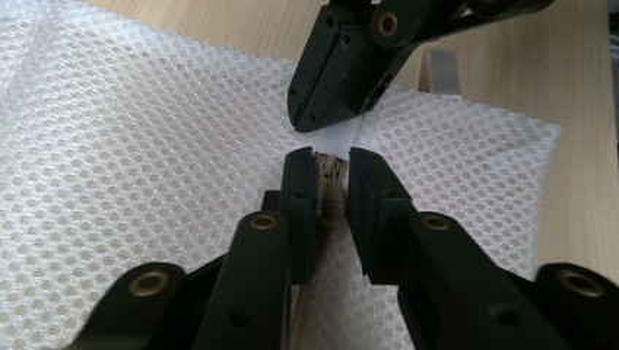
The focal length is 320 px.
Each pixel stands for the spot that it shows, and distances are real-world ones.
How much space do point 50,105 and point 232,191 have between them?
0.076 m

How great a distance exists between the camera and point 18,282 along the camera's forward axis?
0.326ft

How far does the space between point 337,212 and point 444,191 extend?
0.161 ft

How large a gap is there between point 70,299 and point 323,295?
0.080 metres

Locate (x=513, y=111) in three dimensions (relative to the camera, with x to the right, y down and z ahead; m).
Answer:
(0.083, -0.026, 0.128)

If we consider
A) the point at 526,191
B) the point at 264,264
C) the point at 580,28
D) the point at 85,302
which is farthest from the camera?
the point at 580,28

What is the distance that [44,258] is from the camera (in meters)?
0.102

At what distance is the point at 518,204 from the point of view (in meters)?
0.122

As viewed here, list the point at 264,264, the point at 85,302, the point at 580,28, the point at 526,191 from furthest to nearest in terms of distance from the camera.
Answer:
the point at 580,28 → the point at 526,191 → the point at 85,302 → the point at 264,264

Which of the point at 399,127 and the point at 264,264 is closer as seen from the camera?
the point at 264,264

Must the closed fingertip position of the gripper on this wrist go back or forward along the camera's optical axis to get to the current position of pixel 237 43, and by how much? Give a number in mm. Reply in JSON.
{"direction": "forward", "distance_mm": 21}

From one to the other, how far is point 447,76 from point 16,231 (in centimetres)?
16.9

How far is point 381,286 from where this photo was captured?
0.357 feet

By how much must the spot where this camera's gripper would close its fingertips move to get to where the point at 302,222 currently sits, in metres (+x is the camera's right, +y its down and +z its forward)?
(-0.011, 0.008, -0.042)

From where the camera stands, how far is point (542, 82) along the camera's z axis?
14.1cm

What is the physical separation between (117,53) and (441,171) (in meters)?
0.136

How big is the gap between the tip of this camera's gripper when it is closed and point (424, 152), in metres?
0.038

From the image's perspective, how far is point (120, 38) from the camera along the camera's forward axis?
12.8 centimetres

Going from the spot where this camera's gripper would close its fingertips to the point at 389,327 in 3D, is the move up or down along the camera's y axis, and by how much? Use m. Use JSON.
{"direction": "down", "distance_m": 0.049}

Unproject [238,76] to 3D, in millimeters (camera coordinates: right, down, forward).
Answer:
(-29, -40, 128)

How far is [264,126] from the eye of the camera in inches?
4.85

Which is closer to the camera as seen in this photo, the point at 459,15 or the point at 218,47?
the point at 459,15

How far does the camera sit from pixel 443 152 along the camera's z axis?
123 millimetres

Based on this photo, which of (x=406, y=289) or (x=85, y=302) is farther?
(x=85, y=302)

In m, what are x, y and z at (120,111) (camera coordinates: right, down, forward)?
(-0.071, -0.024, 0.119)

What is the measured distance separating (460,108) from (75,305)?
15.4 centimetres

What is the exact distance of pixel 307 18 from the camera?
14.0 centimetres
